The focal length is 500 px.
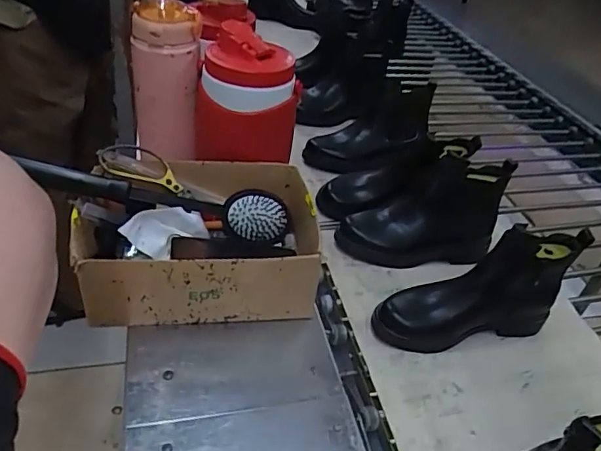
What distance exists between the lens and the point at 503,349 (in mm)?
659

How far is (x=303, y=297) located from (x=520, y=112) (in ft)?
3.157

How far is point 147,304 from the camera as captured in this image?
563 millimetres

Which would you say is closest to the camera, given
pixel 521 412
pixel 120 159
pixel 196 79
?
pixel 521 412

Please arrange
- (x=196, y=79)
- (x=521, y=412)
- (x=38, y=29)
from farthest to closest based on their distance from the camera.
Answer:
(x=38, y=29), (x=196, y=79), (x=521, y=412)

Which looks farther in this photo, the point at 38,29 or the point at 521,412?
the point at 38,29

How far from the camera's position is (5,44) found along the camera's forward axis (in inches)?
41.97

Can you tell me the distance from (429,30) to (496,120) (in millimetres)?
672

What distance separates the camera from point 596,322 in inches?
28.78

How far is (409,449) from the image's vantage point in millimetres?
538

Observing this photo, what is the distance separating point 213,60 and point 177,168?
0.518 ft

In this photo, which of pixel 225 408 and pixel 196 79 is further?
pixel 196 79

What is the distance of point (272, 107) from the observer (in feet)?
2.238

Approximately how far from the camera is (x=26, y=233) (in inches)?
11.78

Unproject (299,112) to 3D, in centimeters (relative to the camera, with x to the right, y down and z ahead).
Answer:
(-0.3, -23.7, 105.9)

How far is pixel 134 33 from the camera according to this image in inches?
27.06

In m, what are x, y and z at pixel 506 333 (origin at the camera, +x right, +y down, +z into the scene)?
(0.276, 0.144, 0.673)

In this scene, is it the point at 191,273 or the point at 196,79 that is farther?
the point at 196,79

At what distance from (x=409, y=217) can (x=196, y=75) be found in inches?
15.11

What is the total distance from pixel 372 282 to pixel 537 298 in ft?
0.705

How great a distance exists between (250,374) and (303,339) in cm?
7.6

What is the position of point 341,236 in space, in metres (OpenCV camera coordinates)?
(0.064, 0.018, 0.779)

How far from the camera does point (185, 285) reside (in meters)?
0.551
